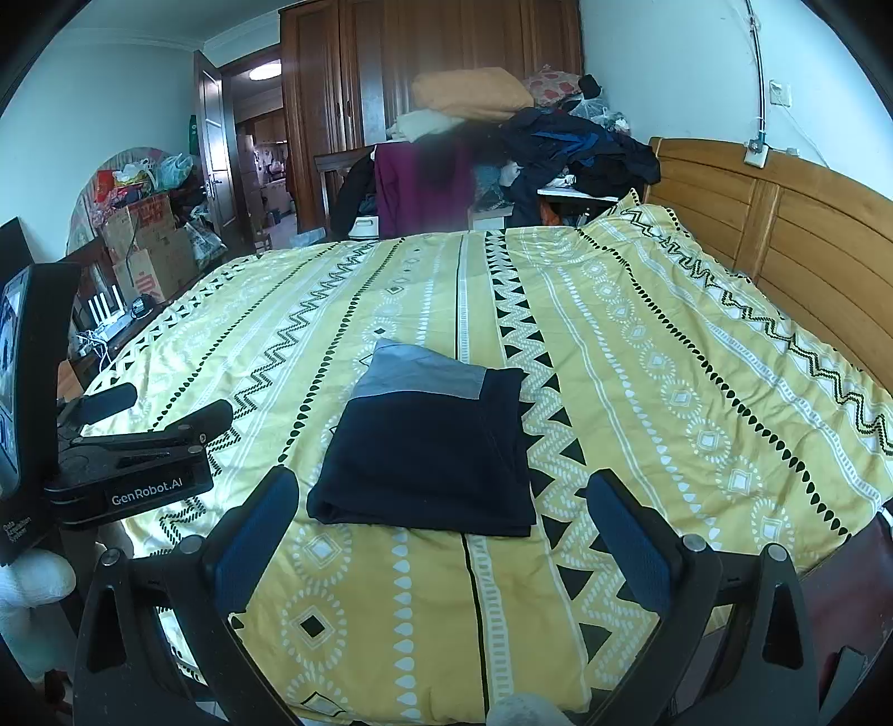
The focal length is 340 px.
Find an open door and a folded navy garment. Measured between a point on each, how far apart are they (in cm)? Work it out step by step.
Open door: pixel (215, 157), depth ≈ 162.9 cm
Folded navy garment: pixel (430, 453), depth ≈ 40.7 cm
Offset across the image ≈ 224.0 cm
Depth offset = 162.9 − 40.7 = 122.2 cm
Straight-line distance = √(offset across the image² + depth offset²) = √(224.0² + 122.2²) = 255.2 cm
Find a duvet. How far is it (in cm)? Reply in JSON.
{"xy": [642, 363], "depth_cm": 53.9}
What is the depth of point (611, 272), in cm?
77.4
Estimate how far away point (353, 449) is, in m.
0.411
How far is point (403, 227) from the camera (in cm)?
146.5
